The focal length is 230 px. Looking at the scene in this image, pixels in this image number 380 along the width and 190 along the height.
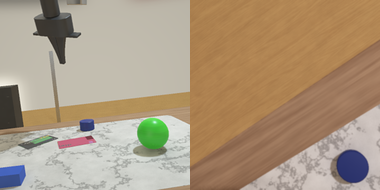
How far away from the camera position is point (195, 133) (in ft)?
3.71

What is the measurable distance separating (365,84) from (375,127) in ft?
0.21

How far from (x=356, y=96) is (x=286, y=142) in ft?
0.40

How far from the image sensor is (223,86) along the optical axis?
113.9cm

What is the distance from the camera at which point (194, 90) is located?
3.841 feet

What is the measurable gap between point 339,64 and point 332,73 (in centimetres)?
71.4

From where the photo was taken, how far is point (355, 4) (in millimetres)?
1057

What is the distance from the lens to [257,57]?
1123 millimetres

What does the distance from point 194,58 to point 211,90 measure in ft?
0.65

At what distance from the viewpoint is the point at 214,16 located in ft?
3.98

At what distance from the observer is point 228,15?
1196mm

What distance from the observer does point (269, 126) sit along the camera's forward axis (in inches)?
13.89

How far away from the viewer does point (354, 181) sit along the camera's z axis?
0.29 m

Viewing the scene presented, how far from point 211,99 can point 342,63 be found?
64.4 cm

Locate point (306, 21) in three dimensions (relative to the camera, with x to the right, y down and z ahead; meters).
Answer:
(0.101, -0.348, 1.097)

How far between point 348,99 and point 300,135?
87 millimetres

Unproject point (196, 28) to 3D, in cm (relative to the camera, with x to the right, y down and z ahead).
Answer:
(-45.6, -34.2, 122.5)

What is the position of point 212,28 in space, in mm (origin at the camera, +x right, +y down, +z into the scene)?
(-369, -337, 1205)
